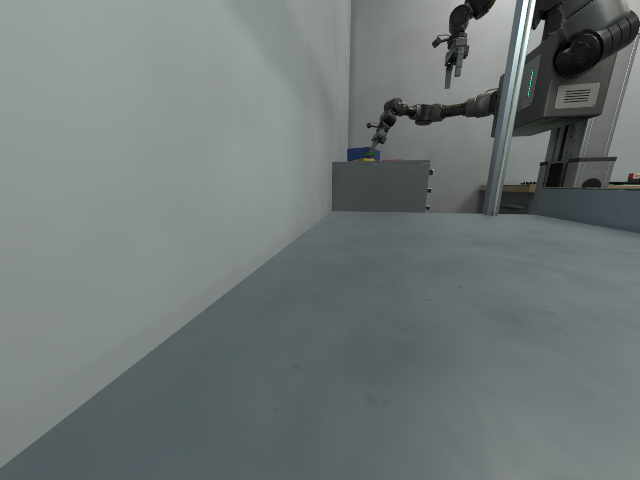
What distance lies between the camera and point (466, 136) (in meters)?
1.856

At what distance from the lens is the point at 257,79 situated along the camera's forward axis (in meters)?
0.360

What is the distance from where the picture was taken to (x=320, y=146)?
2.825ft

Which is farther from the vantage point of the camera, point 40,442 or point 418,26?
point 418,26

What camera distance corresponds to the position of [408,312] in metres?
0.165

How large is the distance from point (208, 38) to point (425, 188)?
1.054 metres

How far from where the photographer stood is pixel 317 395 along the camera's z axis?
3.96 inches

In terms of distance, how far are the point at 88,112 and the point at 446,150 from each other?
7.309 feet

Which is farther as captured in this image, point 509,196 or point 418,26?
point 418,26

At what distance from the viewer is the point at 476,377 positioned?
0.359 ft

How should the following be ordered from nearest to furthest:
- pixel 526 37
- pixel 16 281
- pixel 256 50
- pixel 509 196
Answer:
pixel 16 281 < pixel 256 50 < pixel 526 37 < pixel 509 196

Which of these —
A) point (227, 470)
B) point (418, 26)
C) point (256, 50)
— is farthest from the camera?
point (418, 26)

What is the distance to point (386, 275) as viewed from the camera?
0.763ft

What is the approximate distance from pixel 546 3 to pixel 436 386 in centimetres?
144.0

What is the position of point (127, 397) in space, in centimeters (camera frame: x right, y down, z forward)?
(-8.4, 6.9, 10.0)

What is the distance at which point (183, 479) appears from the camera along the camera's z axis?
0.236 feet

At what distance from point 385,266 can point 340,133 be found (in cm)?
140.0

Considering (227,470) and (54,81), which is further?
(54,81)

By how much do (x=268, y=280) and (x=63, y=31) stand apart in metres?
0.206

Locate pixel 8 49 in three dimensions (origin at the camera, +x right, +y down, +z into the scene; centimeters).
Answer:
(-15.2, -9.3, 11.2)

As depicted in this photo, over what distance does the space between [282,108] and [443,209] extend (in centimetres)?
193.1

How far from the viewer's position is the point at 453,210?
200.0cm

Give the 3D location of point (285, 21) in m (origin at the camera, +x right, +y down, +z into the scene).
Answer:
(-0.070, -0.442, 0.465)
